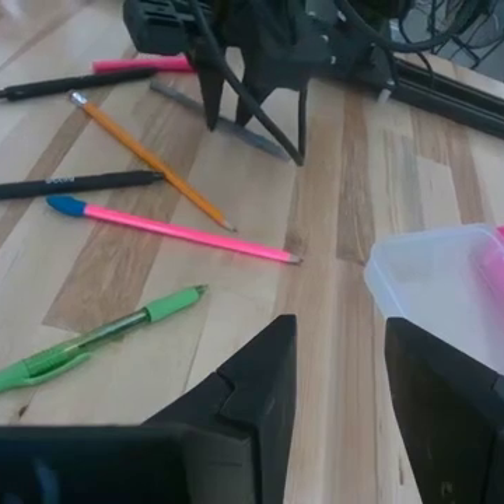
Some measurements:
* **tool tip to the pink pencil at (165, 228) along axis (cm):** 21.5
* **fingertip distance (the orange pencil at (151, 161)) (cm):** 29.8
* **gripper lateral delta to the pink pencil at (165, 228) (cm; positive means right):** -10.6
* **the green pen L-R distance from jaws (cm; positive means right):** -13.3
* **vertical aim offset for the green pen, gripper frame (cm; positive means up):** -8.0
* **the green pen approach-axis distance ahead of gripper (cm):** 12.6
